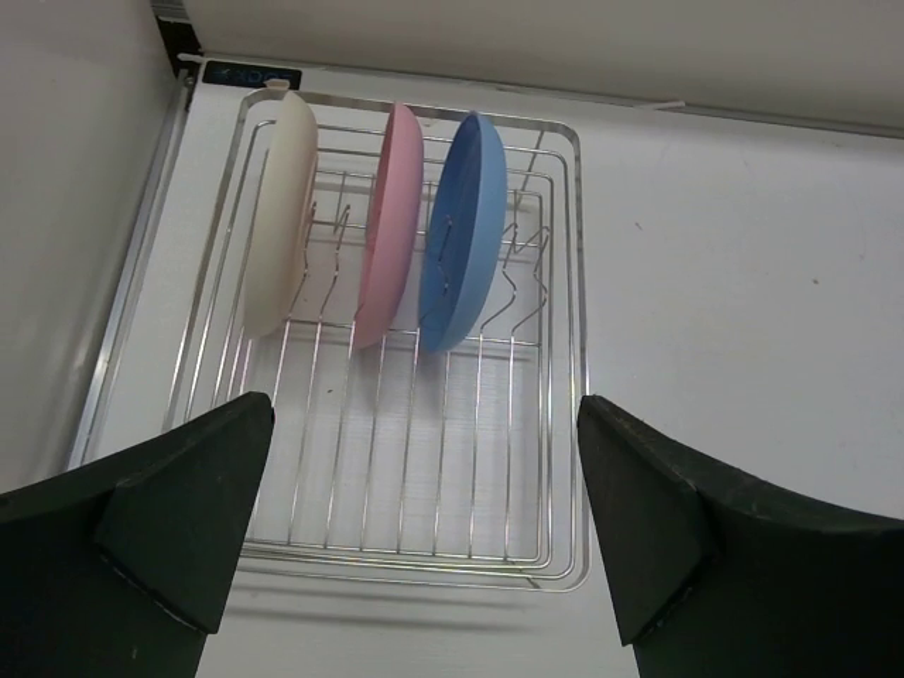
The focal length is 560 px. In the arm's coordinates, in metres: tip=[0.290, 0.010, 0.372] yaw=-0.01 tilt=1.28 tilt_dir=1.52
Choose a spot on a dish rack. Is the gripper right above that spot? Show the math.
Dish rack: pixel (421, 466)
Where the gripper would land: (389, 521)
Gap right in the picture ≈ 0.027 m
Gap up in the picture ≈ 0.047 m
Picture right, in the arm's axes = (cos(yaw), sin(yaw)) = (cos(-0.01), sin(-0.01)) = (1.000, -0.010)
Picture up, in the arm's axes = (-sin(yaw), cos(yaw)) = (0.010, 1.000)
Move = gap right · picture right + gap up · picture up = 0.027 · (1.000, -0.010) + 0.047 · (0.010, 1.000) = (0.027, 0.047) m
Goal = tip + move = (0.290, 0.010) + (0.027, 0.047) = (0.317, 0.057) m
Length of the move = √(0.027² + 0.047²) = 0.054 m
Lined up (within 0.02 m)? 0.054 ≥ 0.02, so no
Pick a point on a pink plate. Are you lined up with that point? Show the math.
Pink plate: pixel (393, 205)
Where the gripper would land: (389, 521)
Gap right in the picture ≈ -0.009 m
Gap up in the picture ≈ 0.180 m
Picture right, in the arm's axes = (cos(yaw), sin(yaw)) = (cos(-0.01), sin(-0.01)) = (1.000, -0.010)
Picture up, in the arm's axes = (-sin(yaw), cos(yaw)) = (0.010, 1.000)
Move = gap right · picture right + gap up · picture up = -0.009 · (1.000, -0.010) + 0.180 · (0.010, 1.000) = (-0.007, 0.180) m
Goal = tip + move = (0.290, 0.010) + (-0.007, 0.180) = (0.283, 0.190) m
Length of the move = √((-0.007)² + 0.180²) = 0.180 m
Lined up (within 0.02 m)? 0.180 ≥ 0.02, so no
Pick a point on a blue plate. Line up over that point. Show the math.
Blue plate: pixel (469, 208)
Where the gripper would land: (389, 521)
Gap right in the picture ≈ 0.044 m
Gap up in the picture ≈ 0.194 m
Picture right, in the arm's axes = (cos(yaw), sin(yaw)) = (cos(-0.01), sin(-0.01)) = (1.000, -0.010)
Picture up, in the arm's axes = (-sin(yaw), cos(yaw)) = (0.010, 1.000)
Move = gap right · picture right + gap up · picture up = 0.044 · (1.000, -0.010) + 0.194 · (0.010, 1.000) = (0.046, 0.194) m
Goal = tip + move = (0.290, 0.010) + (0.046, 0.194) = (0.336, 0.204) m
Length of the move = √(0.046² + 0.194²) = 0.199 m
Lined up to begin with (within 0.02 m)? 0.199 ≥ 0.02, so no
